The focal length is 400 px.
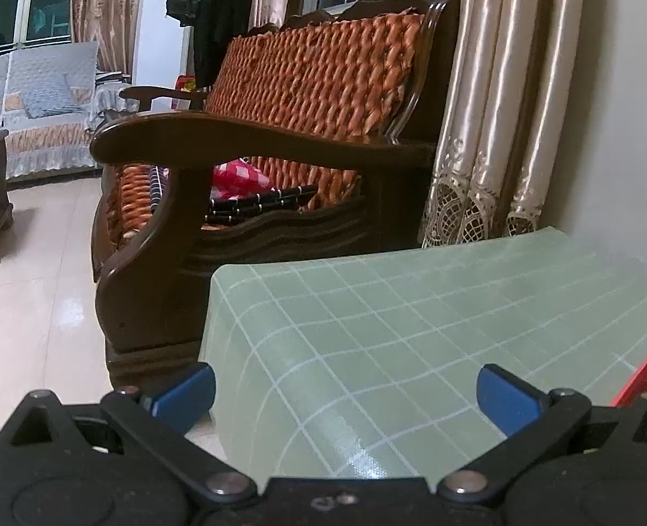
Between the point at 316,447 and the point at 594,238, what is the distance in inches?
23.18

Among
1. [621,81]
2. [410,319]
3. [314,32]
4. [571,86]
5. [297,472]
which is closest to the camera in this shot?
[297,472]

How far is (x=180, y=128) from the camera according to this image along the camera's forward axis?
491 millimetres

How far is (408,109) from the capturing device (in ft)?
2.314

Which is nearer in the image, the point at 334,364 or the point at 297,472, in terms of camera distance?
the point at 297,472

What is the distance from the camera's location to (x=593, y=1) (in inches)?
18.20

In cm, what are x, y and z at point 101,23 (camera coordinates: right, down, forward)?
(-176.8, -186.1, 239.4)

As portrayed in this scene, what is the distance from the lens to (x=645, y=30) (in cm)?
39.6

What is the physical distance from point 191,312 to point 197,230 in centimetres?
14.0

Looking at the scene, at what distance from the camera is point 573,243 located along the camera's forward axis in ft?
1.751

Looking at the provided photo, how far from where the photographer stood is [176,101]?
6.401 ft

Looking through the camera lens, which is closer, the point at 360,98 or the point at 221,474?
the point at 221,474

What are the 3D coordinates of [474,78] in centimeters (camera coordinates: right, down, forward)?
(23.6, -29.7, 56.7)

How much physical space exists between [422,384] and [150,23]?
9.340 ft

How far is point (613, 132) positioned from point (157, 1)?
9.076 feet

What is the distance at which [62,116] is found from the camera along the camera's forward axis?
214.2cm

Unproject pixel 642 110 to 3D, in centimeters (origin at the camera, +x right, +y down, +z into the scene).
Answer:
(48.1, -23.8, 44.0)

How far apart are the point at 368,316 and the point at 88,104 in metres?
2.789

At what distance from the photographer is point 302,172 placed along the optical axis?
0.939 m

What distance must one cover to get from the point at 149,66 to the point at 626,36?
265.4 cm

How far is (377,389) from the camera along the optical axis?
231 millimetres

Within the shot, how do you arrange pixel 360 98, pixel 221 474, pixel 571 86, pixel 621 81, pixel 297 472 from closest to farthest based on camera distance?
1. pixel 221 474
2. pixel 297 472
3. pixel 621 81
4. pixel 571 86
5. pixel 360 98

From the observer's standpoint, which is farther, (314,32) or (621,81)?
(314,32)
